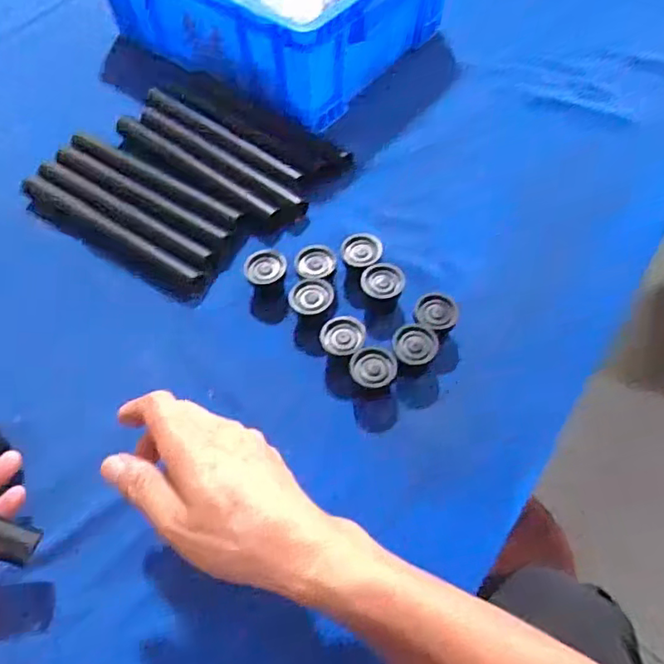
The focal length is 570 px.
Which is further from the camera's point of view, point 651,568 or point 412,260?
point 651,568

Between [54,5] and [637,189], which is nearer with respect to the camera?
[637,189]

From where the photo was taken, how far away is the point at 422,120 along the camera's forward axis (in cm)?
61.8

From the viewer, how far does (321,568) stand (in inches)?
11.66

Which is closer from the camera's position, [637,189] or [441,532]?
[441,532]

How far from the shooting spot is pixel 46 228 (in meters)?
0.557

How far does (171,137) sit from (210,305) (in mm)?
205

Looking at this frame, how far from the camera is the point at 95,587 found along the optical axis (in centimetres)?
40.5

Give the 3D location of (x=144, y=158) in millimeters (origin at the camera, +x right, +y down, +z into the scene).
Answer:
(-188, -174, 574)

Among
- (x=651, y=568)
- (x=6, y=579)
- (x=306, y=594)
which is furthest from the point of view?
(x=651, y=568)

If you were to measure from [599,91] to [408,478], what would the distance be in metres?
0.432

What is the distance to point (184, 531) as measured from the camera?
30.2cm

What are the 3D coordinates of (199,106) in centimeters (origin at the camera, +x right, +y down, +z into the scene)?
(-14.3, -24.3, 61.9)

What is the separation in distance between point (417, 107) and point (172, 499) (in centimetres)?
49.5

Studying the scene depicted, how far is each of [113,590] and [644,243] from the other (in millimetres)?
500

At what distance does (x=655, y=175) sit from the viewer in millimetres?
506

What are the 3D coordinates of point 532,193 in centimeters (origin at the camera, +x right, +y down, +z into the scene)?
(18.8, -13.0, 53.7)

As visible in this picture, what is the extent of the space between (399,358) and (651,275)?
43.29 inches

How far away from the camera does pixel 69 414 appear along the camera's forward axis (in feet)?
1.546

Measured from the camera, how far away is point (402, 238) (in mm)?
535

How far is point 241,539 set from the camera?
0.296 m

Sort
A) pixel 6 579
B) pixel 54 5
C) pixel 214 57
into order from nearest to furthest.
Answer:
pixel 6 579 < pixel 214 57 < pixel 54 5

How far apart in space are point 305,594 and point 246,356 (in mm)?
237
